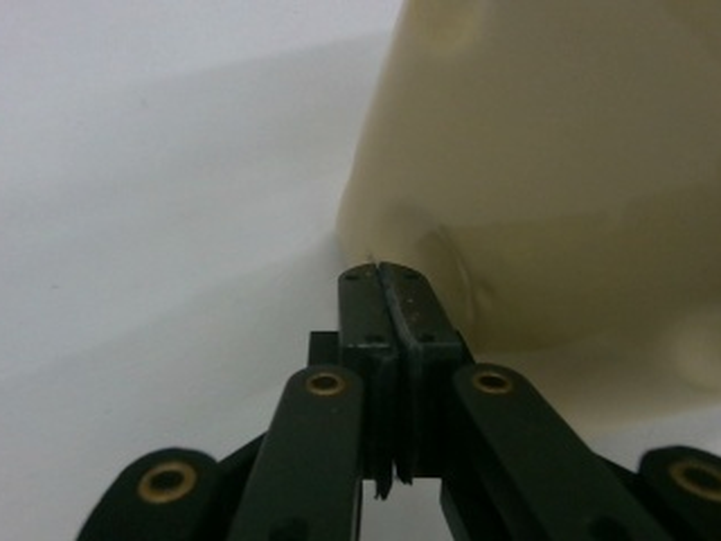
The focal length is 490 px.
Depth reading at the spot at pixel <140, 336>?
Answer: It's 13 cm away.
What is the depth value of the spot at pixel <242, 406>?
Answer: Maybe 13 cm.
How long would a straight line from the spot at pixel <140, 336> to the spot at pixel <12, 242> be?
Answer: Approximately 5 cm.
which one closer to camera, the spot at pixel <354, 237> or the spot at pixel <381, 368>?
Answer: Looks like the spot at pixel <381, 368>.
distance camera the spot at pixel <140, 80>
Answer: I'd estimate 17 cm.
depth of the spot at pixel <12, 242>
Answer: I'd estimate 13 cm.
